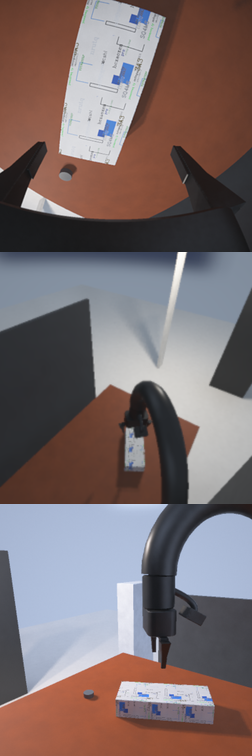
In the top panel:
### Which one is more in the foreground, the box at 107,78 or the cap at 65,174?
the box

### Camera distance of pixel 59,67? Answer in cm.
approx. 18.8 centimeters

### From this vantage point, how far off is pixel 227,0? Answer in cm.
approx. 15.2 centimeters

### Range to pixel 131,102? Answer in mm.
approx. 178 millimeters

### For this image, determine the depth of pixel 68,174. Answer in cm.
approx. 27.1 centimeters

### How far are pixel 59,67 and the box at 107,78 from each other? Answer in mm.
approx. 83 millimeters

